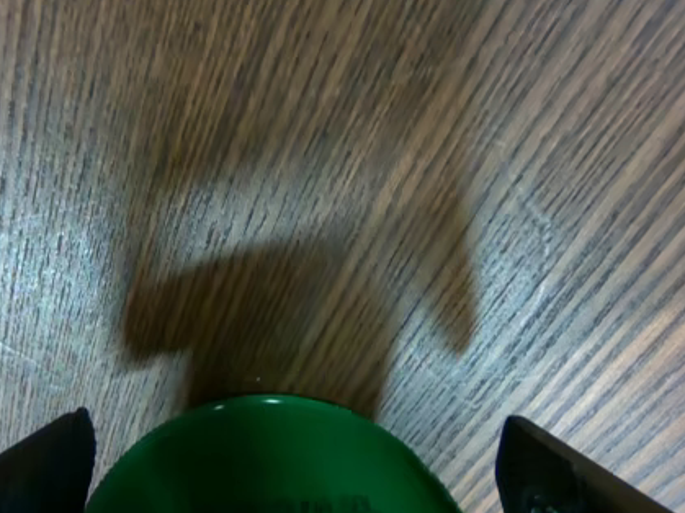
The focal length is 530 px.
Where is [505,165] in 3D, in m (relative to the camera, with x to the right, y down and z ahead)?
(0.026, -0.015, 0.087)

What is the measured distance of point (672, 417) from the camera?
124 millimetres

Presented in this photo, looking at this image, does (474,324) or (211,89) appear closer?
(211,89)

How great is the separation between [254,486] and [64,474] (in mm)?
30

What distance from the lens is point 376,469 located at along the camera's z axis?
9.2cm

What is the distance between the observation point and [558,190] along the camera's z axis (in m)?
0.09

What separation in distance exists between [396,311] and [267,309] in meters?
0.02

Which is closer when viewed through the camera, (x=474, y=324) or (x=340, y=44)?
(x=340, y=44)

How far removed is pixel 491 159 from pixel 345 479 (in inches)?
2.26

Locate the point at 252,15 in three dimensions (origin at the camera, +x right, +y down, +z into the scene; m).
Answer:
(-0.012, -0.033, 0.071)

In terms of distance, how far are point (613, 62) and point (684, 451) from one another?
0.10 metres

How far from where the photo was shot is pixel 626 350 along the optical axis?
0.11 metres

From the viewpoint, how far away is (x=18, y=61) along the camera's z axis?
71 mm

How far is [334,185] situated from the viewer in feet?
0.28

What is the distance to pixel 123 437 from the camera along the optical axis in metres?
0.12

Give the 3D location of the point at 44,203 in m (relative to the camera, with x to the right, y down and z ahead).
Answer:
(-0.049, -0.009, 0.084)

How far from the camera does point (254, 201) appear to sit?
8.7 cm

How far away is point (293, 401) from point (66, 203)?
5.4 centimetres

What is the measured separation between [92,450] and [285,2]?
82mm

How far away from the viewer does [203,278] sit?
0.308 feet
